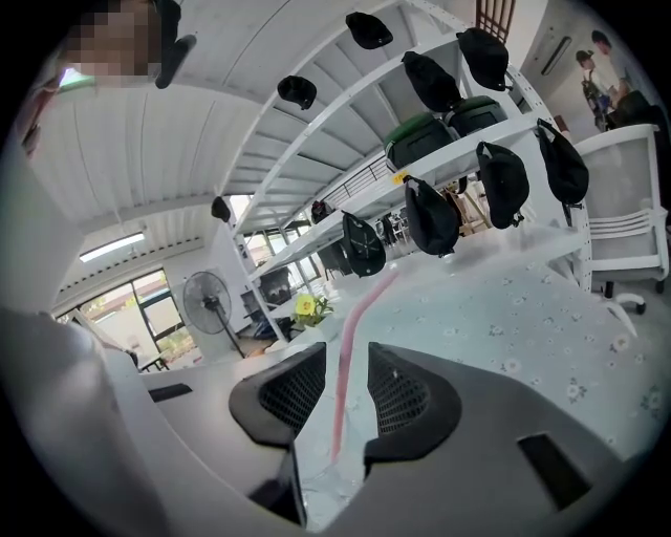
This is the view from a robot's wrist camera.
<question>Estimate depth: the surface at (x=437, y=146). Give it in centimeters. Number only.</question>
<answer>47.0</answer>
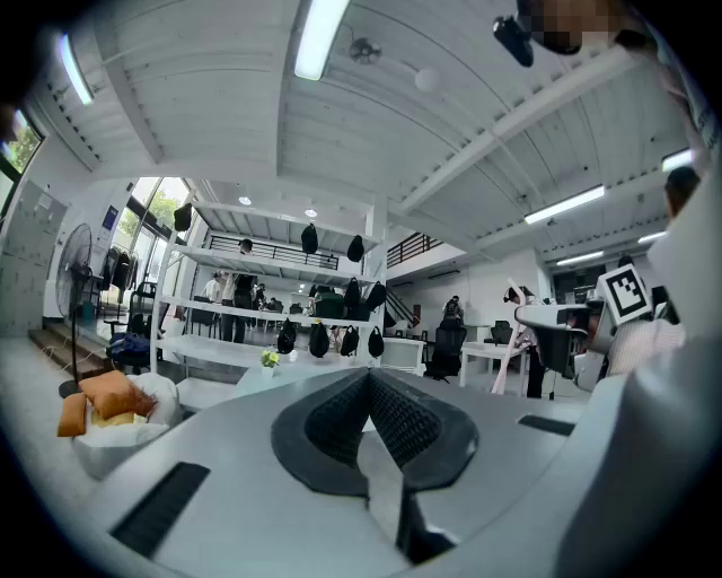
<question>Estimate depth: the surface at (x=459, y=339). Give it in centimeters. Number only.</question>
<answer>217.3</answer>
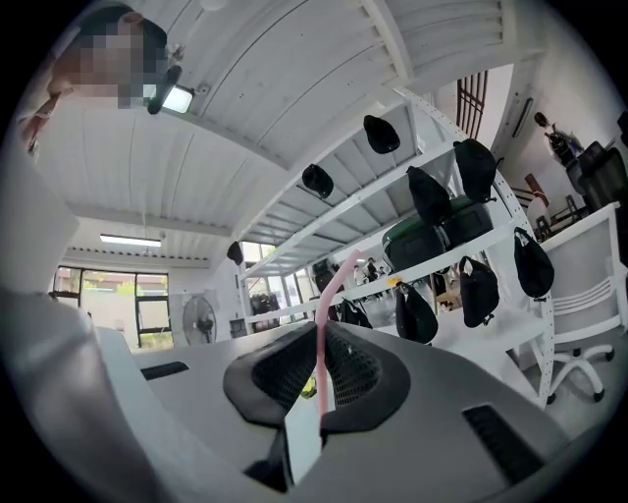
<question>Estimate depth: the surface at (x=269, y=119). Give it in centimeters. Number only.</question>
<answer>129.3</answer>
